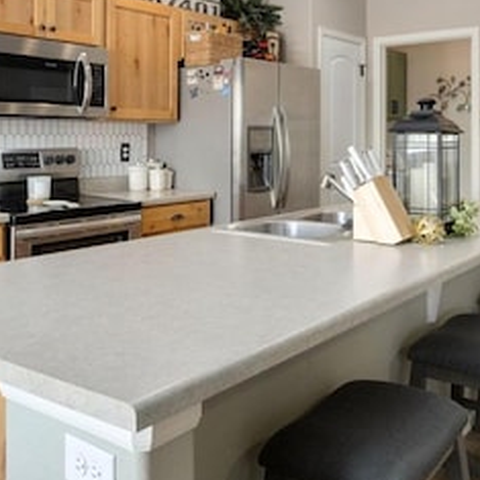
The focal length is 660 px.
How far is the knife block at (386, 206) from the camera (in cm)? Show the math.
Edge pixels: (383, 175), (384, 245)
Physical size: about 21.7 cm
Size in the image = sqrt((384 - 383)^2 + (245 - 175)^2) = 70 px
Depth = focal length * physical size / size in the image = 660 * 21.7 / 70 = 204.6 cm
